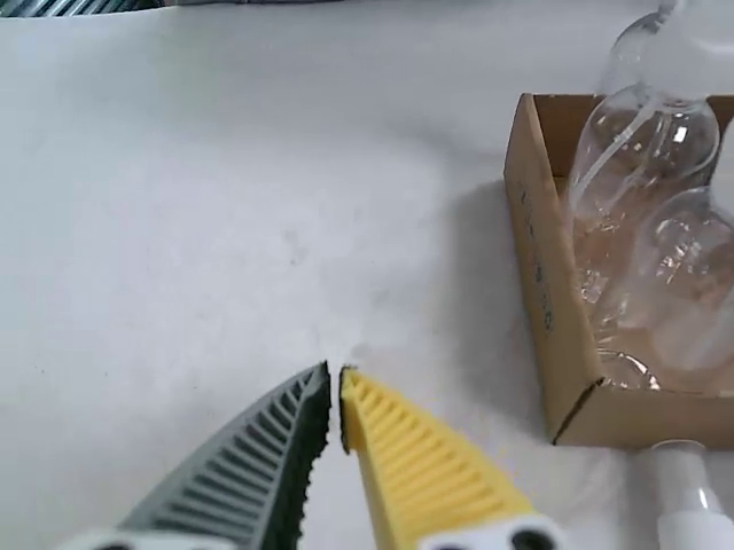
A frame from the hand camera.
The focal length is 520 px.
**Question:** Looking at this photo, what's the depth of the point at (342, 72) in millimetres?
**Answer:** 366

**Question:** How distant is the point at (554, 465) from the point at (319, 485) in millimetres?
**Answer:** 86

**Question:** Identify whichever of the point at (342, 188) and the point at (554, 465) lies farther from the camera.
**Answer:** point at (342, 188)

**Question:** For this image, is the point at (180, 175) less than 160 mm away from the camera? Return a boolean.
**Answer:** False

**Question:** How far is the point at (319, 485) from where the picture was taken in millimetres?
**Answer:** 188

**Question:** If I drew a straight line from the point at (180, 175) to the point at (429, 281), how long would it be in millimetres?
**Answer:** 159

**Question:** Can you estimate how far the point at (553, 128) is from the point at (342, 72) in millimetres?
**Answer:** 162

